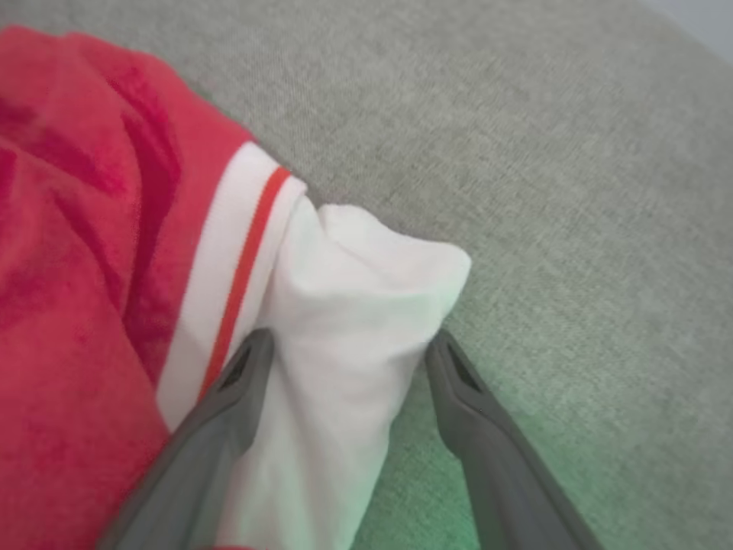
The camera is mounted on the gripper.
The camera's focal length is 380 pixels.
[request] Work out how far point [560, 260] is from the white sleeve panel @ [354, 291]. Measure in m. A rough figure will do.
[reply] About 0.07m
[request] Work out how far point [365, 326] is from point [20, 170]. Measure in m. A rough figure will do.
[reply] About 0.08m
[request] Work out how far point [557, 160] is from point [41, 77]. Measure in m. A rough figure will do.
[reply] About 0.15m
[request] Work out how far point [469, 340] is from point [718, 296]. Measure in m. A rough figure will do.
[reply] About 0.09m
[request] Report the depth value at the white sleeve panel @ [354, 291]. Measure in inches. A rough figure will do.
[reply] About 4in
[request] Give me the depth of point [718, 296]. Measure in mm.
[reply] About 128mm
